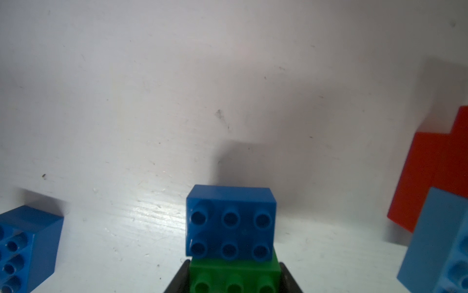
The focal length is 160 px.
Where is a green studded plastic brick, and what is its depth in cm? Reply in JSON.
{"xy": [217, 276], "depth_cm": 7.6}
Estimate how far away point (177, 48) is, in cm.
10.8
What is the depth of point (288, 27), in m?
0.108
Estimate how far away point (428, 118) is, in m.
0.115
